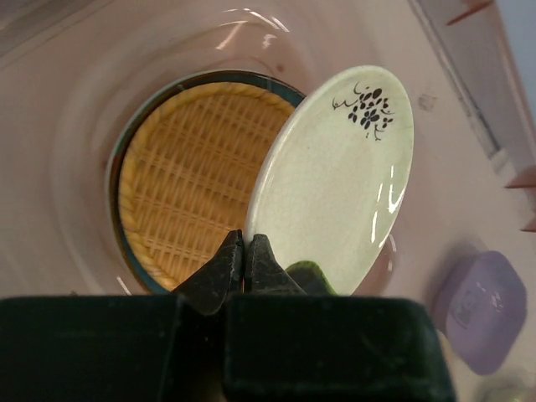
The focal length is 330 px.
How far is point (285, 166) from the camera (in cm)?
15.7
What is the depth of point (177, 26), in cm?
28.1
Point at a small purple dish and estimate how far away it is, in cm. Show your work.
Position in the image: (481, 301)
Edge pixels: (450, 344), (518, 276)
Apparent size = √((518 − 450)² + (344 − 276)²) = 96 px
True size ≈ 12.9 cm
Depth = focal length × true size ÷ apparent size = 330 × 12.9 ÷ 96 = 44.3 cm
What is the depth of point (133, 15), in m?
0.27
